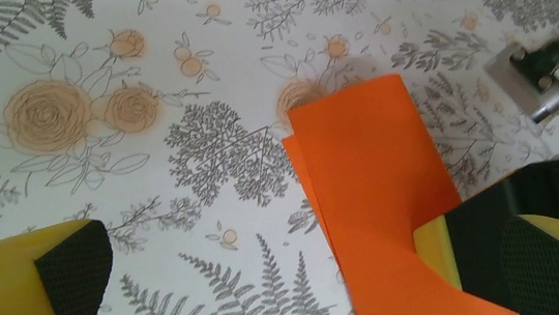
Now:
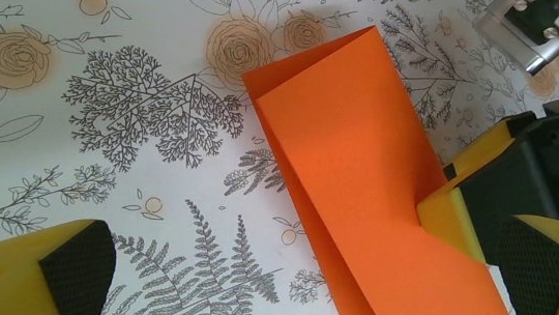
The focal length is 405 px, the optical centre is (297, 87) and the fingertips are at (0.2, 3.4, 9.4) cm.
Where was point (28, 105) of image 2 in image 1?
[139, 145]
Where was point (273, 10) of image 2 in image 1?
[332, 76]
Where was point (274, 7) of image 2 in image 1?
[333, 73]
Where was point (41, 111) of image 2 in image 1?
[148, 151]
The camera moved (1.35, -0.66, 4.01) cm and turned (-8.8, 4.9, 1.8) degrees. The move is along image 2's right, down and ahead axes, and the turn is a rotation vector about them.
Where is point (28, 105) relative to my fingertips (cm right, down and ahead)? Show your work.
Match in image 1: (139, 145)
Lens distortion: small
With the camera's turn undone = (139, 145) rotated by (8.8, -4.9, -1.8) degrees = (101, 89)
Disparity in x = 101 − 28 = 73 px
Pixels from centre = 101 − 297 = -196 px
Depth = (focal length × move right − pixels from centre × move ahead) ÷ disparity = (405 × 1.35 − (-196) × 4.01) ÷ 73 = (546.75 − (-785.96)) ÷ 73 = 1332.71 ÷ 73 = 18.3 cm
Right of the camera ≈ -12.4 cm
Down from the camera ≈ 0.8 cm
Offset = (right, down, depth) − fingertips = (-12.4, 0.8, 18.3) − (0.2, 3.4, 9.4) = (-12.6, -2.6, 8.9) cm
Between the fingers? no
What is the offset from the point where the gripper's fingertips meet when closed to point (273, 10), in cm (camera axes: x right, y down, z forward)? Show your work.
Match in image 1: (332, 76)
Lens distortion: small
With the camera's turn undone = (332, 76) rotated by (8.8, -4.9, -1.8) degrees = (296, 13)
Disparity in x = 296 − 273 = 23 px
Pixels from centre = 296 − 297 = -1 px
Depth = (focal length × move right − pixels from centre × move ahead) ÷ disparity = (405 × 1.35 − (-1) × 4.01) ÷ 23 = (546.75 − (-4.01)) ÷ 23 = 550.76 ÷ 23 = 23.9 cm
Right of the camera = (x − centre x) × depth ÷ focal length = (273 − 297) × 23.9 ÷ 405 = -1.4 cm
Down from the camera = (y − centre y) × depth ÷ focal length = (10 − 87) × 23.9 ÷ 405 = -4.5 cm
Offset = (right, down, depth) − fingertips = (-1.4, -4.5, 23.9) − (0.2, 3.4, 9.4) = (-1.6, -7.9, 14.5) cm
Between the fingers? no
